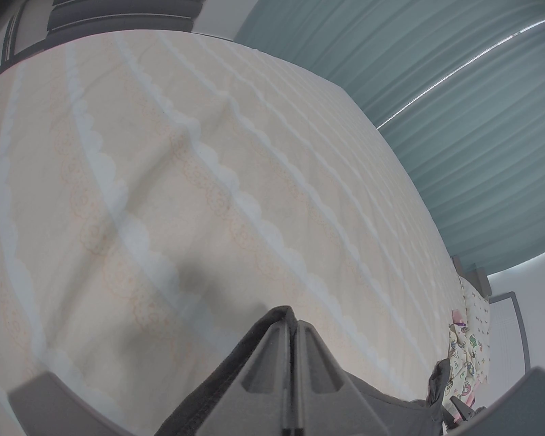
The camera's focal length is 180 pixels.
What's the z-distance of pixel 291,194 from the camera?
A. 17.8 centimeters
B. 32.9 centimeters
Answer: A. 17.8 centimeters
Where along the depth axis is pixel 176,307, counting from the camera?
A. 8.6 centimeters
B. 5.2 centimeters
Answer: A. 8.6 centimeters
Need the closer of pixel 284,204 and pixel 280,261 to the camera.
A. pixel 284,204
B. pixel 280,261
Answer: B. pixel 280,261
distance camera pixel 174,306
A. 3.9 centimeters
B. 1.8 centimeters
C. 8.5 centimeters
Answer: C. 8.5 centimeters
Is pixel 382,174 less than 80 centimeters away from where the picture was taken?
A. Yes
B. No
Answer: A. Yes
